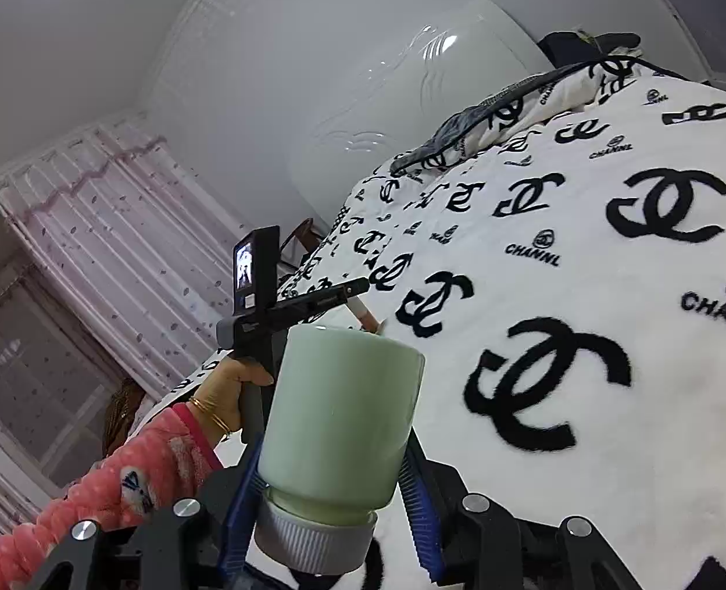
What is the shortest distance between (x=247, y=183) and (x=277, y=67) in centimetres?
93.9

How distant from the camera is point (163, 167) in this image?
7.697 feet

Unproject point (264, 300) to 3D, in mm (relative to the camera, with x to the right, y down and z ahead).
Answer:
(-93, 4, 331)

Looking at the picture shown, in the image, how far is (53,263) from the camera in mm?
1451

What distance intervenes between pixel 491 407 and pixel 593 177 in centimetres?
27.4

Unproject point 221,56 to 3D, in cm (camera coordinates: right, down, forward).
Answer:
(-93.7, -176.1, 199.9)

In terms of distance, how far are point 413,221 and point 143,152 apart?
8.339ft

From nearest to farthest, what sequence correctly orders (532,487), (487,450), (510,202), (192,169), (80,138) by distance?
(532,487) < (487,450) < (510,202) < (80,138) < (192,169)

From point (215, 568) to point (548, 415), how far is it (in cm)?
17.0

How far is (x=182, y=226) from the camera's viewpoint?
2214 mm

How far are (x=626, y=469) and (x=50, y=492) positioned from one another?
6.901 ft

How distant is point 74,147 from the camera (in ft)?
5.941

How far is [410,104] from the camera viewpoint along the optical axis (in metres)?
1.819

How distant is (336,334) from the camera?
0.090 metres

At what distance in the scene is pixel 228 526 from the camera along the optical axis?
0.063m

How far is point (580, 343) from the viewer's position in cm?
18.3

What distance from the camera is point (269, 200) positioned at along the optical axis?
8.449 ft

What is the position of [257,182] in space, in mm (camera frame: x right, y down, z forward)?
(-762, -866, 2514)

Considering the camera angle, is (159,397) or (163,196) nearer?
(159,397)

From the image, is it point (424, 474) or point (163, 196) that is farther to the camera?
point (163, 196)

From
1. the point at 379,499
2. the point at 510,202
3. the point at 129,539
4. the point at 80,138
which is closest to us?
the point at 129,539

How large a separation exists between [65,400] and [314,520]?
2.596 m

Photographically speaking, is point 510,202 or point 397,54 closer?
point 510,202
